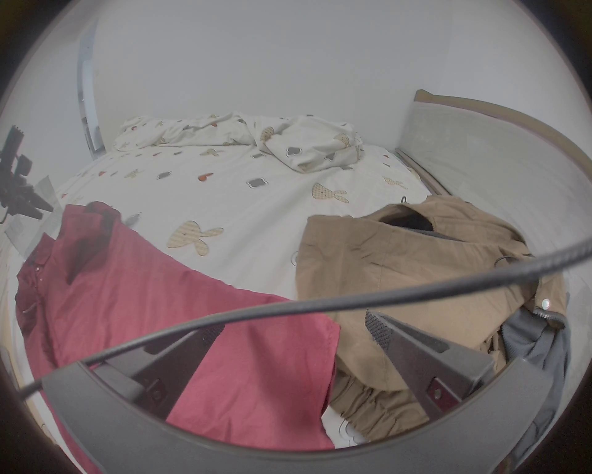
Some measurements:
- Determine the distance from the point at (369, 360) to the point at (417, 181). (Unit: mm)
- Best guess: 642 millimeters.
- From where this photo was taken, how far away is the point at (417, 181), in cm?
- Somewhere near 49.2 centimeters.
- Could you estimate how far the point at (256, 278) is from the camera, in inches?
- Somewhere near 7.0 inches.
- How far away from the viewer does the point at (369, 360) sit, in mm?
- It's about 95 millimeters away.
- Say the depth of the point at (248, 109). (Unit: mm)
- 747 millimeters, roughly.
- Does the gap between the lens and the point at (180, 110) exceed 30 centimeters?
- yes
